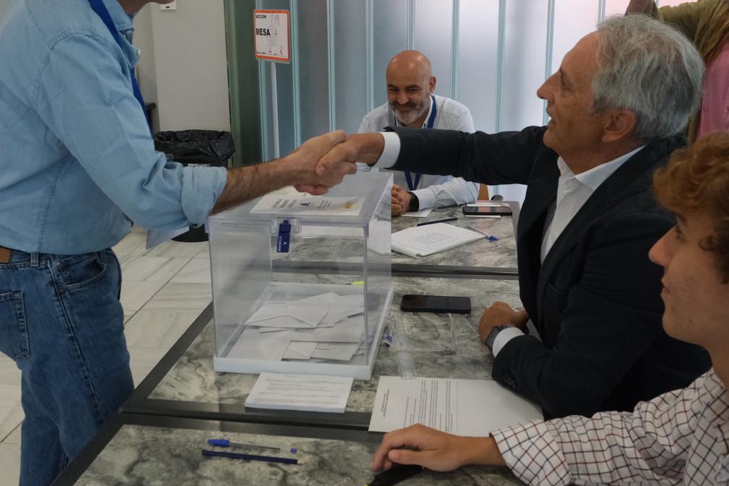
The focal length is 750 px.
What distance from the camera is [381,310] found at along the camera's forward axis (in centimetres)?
166

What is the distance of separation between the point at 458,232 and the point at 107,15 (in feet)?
4.07

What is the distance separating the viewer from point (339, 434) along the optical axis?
1234mm

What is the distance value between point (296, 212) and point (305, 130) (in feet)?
12.1

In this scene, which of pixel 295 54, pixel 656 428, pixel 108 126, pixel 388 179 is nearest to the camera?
pixel 656 428

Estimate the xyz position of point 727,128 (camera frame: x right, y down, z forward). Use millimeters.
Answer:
(1272, -405, 2655)

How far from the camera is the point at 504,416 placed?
128 centimetres

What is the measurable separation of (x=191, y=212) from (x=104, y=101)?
265 mm

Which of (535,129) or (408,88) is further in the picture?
(408,88)

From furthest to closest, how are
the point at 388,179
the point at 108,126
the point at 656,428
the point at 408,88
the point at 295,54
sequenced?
the point at 295,54
the point at 408,88
the point at 388,179
the point at 108,126
the point at 656,428

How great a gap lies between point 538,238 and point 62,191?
0.99 metres

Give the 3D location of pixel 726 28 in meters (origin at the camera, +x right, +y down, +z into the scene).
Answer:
(1.25, -0.74, 2.61)

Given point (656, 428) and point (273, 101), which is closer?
point (656, 428)

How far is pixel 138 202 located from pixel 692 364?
104cm

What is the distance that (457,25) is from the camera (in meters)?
4.39

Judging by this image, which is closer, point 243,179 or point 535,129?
point 243,179

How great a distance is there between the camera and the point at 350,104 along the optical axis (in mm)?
4830

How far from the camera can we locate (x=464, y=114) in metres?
3.35

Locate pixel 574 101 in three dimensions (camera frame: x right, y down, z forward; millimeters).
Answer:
(398, -270, 1430)

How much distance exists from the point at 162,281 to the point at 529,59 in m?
2.44

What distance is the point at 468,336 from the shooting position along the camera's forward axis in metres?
1.60

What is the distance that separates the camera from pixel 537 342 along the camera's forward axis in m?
1.37

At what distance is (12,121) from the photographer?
146 centimetres
